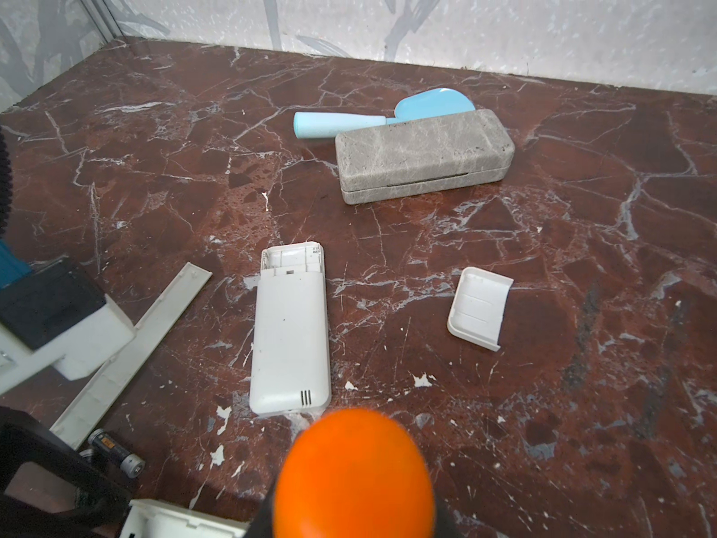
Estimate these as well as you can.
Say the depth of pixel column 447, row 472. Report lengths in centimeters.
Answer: 7.2 centimeters
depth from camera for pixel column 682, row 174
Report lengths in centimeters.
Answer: 29.4 centimeters
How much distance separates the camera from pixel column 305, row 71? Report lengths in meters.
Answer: 0.447 meters
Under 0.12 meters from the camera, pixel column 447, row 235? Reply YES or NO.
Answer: NO
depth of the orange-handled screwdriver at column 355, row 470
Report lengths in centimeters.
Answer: 6.5 centimeters
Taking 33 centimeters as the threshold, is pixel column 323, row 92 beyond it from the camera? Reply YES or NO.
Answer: YES
